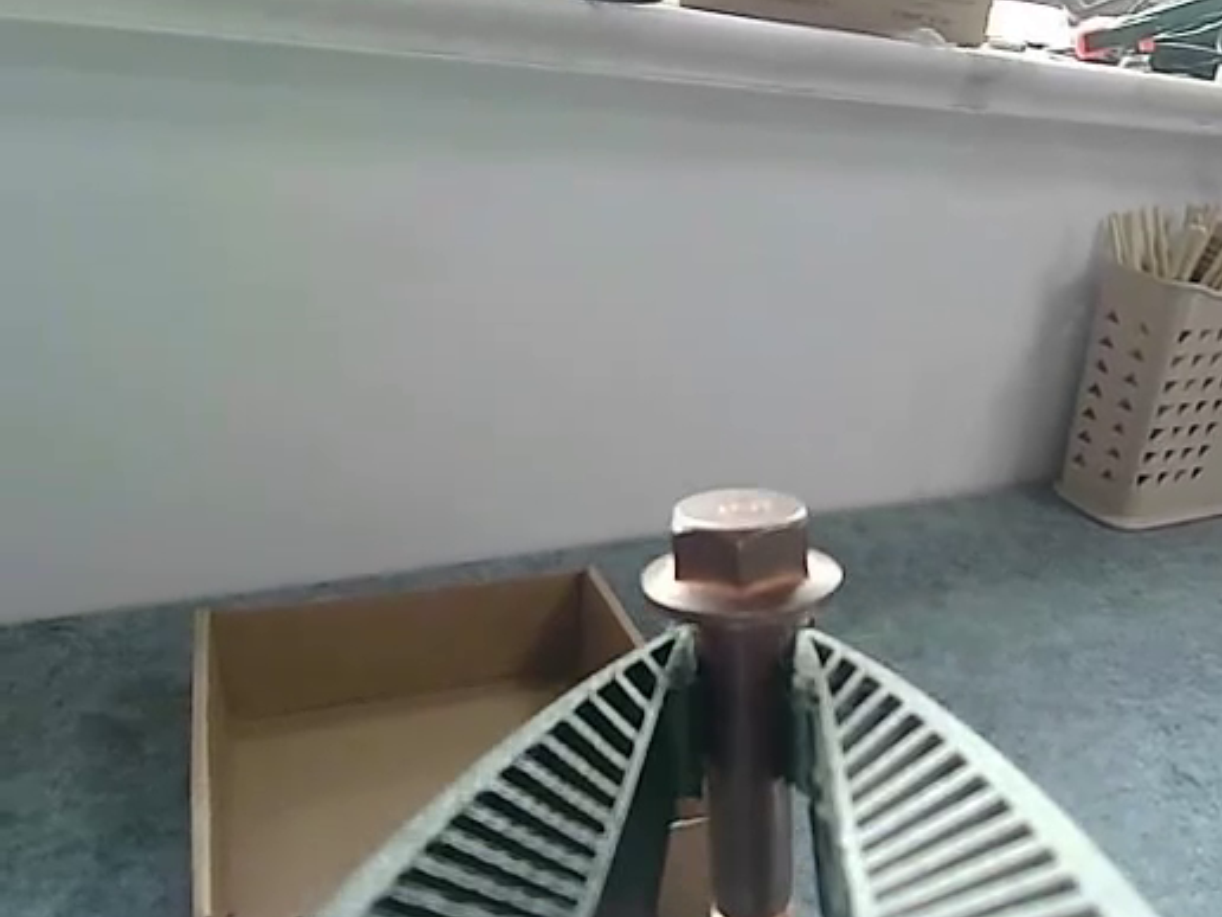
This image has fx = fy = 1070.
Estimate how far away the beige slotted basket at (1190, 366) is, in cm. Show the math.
Actual size ≈ 15.2 cm
Opposite edges: (1166, 522), (1213, 290)
Size in pixels = √((1213 − 1166)² + (522 − 290)²) = 237 px
Distance from the camera = focal length × actual size ÷ size in pixels = 1070 × 15.2 ÷ 237 = 68.6 cm
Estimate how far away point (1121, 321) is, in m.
0.648
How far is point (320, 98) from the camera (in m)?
0.423
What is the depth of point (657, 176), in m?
0.502
